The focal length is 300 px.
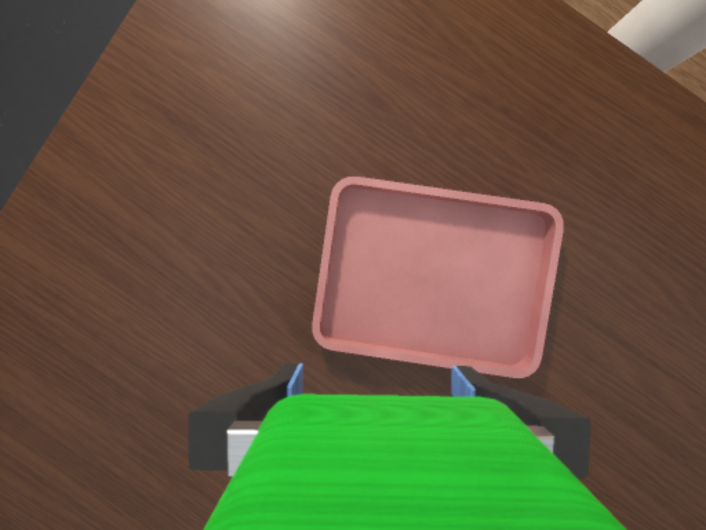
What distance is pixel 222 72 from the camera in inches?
7.18

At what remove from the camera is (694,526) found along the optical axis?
0.185 m

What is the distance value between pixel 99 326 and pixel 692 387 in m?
0.373

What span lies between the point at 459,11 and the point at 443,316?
18.5 centimetres

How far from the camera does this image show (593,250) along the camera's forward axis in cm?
18.1

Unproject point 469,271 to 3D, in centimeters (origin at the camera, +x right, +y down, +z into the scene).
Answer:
(7.1, 0.4, 18.0)

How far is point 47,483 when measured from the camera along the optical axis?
0.193 meters

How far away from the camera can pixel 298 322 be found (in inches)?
7.34

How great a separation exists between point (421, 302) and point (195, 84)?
194 mm

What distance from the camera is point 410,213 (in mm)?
180

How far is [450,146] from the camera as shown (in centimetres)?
18.1

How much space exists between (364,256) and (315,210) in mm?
42

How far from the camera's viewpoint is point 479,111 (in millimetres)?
180

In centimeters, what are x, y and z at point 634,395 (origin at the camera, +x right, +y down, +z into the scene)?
(17.5, 8.1, 18.4)
